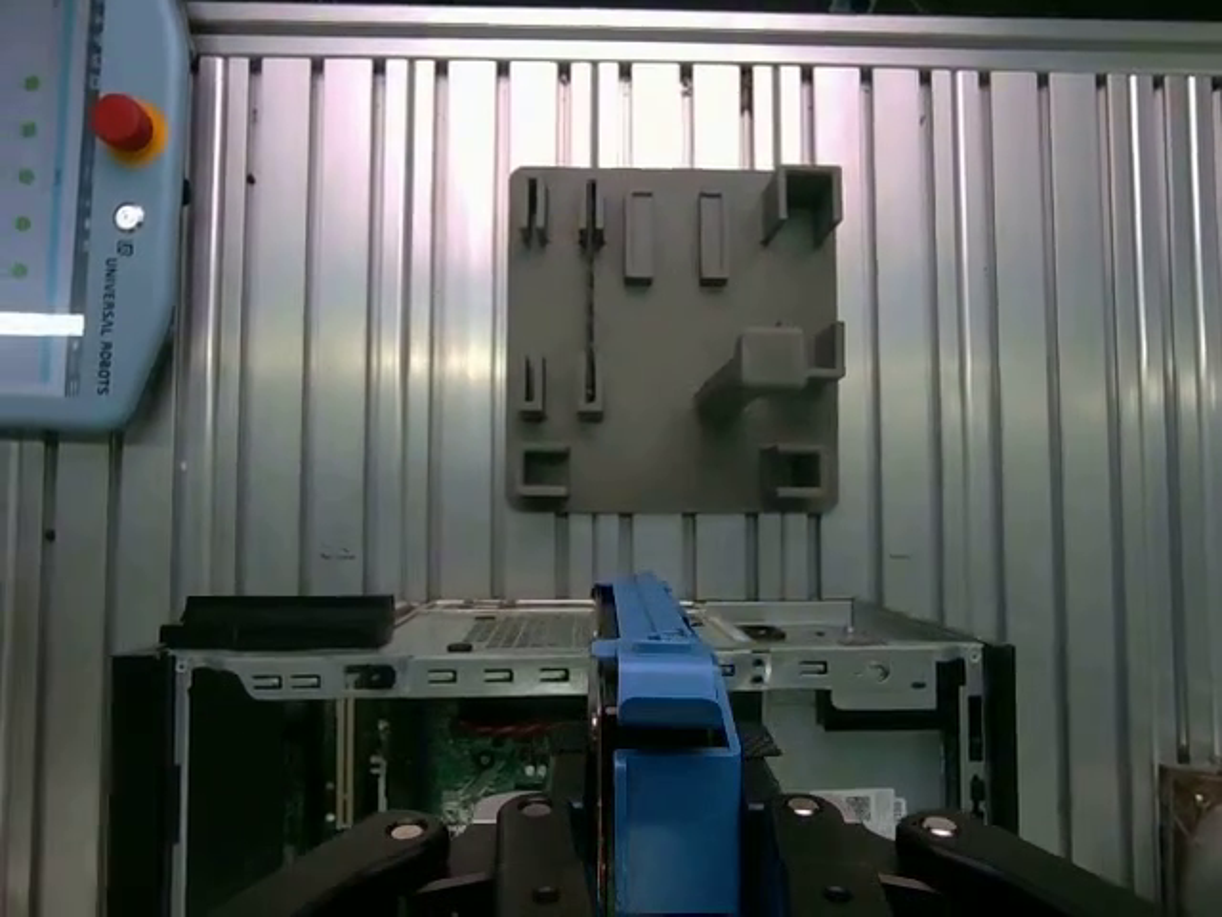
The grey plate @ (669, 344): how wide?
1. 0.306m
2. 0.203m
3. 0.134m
2

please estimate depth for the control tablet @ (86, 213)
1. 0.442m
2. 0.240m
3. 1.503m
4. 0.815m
1

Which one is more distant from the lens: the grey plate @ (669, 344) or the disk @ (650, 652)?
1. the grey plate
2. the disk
1

